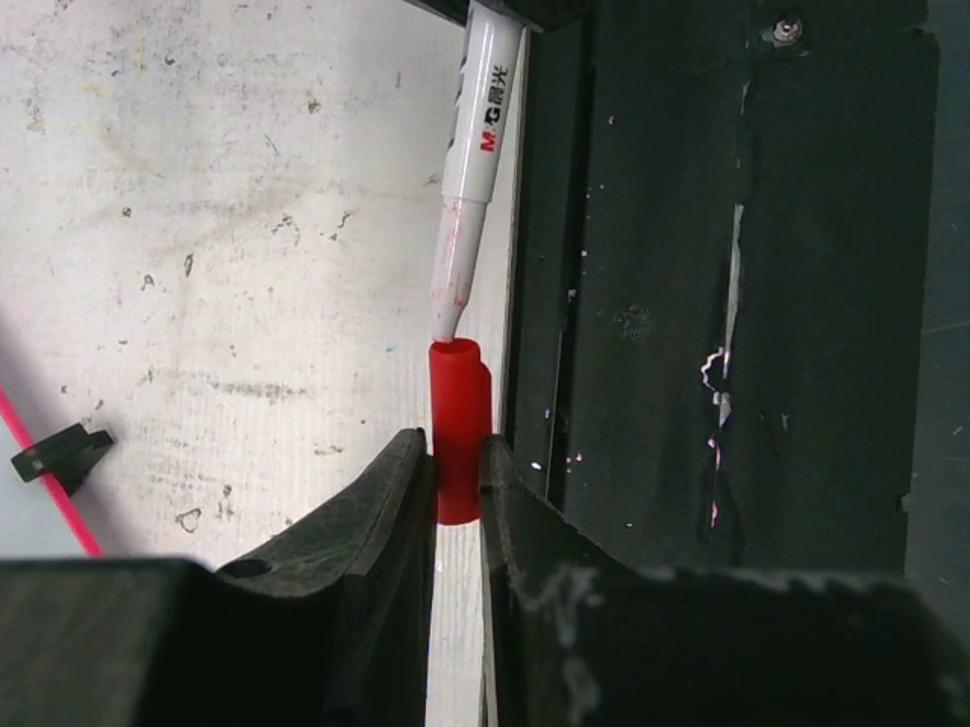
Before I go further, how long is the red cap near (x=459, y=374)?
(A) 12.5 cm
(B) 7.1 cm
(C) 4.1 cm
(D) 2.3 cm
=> C
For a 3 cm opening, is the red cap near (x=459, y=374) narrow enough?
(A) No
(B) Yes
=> B
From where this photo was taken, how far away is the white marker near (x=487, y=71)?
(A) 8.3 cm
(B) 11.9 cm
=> B
